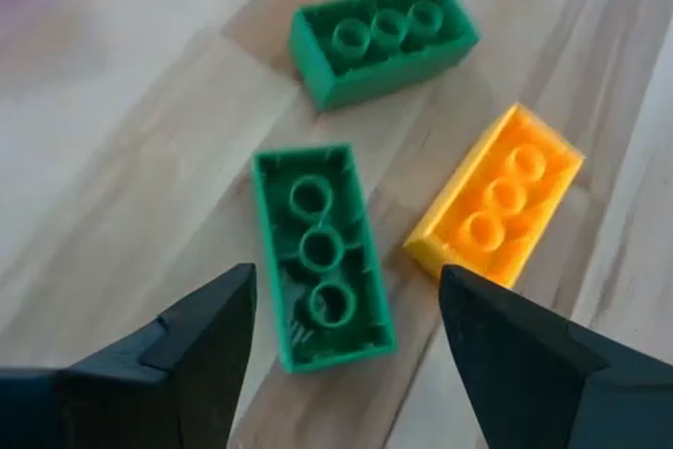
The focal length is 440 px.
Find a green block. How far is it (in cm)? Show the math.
Location: (332, 313)
Edge pixels: (269, 264), (373, 248)
Size in pixels = √((373 − 269)² + (264 − 248)²) = 105 px
Physical size ≈ 3.2 cm
Distance from the camera = focal length × physical size / size in pixels = 440 × 3.2 / 105 = 13.4 cm
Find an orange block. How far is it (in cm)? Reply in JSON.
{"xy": [478, 231], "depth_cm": 14.3}
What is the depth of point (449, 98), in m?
0.180
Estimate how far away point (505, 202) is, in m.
0.148
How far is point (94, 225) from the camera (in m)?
0.139
